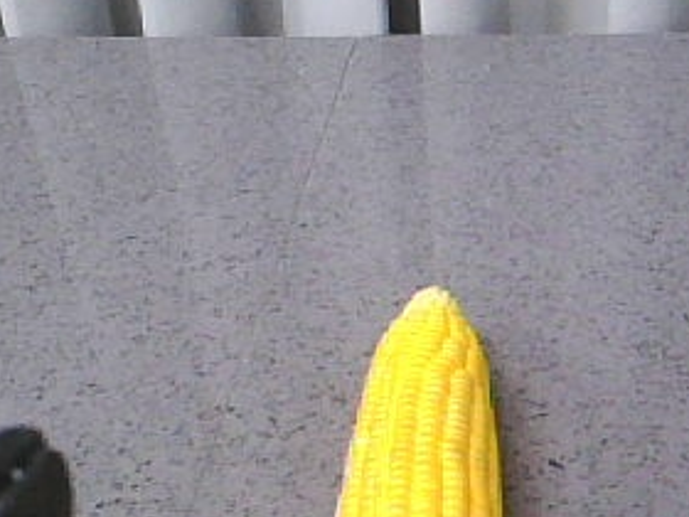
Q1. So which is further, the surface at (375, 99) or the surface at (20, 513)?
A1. the surface at (375, 99)

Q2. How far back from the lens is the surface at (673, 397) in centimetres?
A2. 44.5 centimetres

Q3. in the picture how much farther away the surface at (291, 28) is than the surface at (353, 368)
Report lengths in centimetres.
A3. 28.5 centimetres

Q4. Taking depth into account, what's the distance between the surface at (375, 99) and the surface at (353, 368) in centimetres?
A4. 22.7 centimetres

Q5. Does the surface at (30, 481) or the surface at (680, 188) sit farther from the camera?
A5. the surface at (680, 188)

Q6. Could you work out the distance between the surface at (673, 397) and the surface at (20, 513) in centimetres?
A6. 37.0 centimetres

